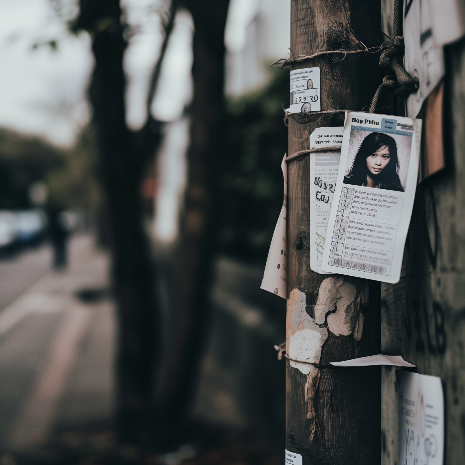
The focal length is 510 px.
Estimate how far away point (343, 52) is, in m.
1.312
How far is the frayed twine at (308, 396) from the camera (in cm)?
126.6
